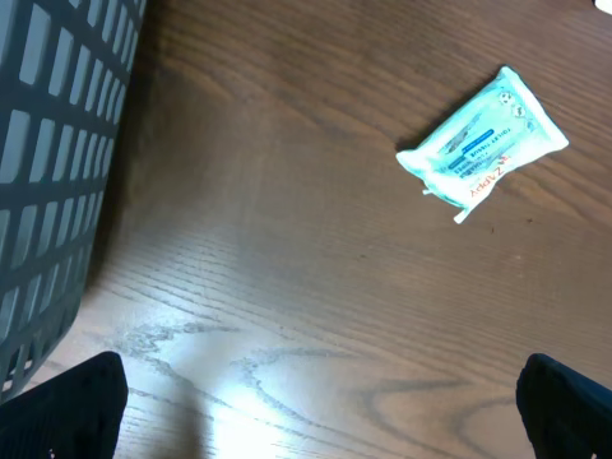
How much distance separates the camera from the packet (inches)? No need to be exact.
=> Approximately 13 inches.
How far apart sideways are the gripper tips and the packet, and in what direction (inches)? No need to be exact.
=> Right by 6 inches.
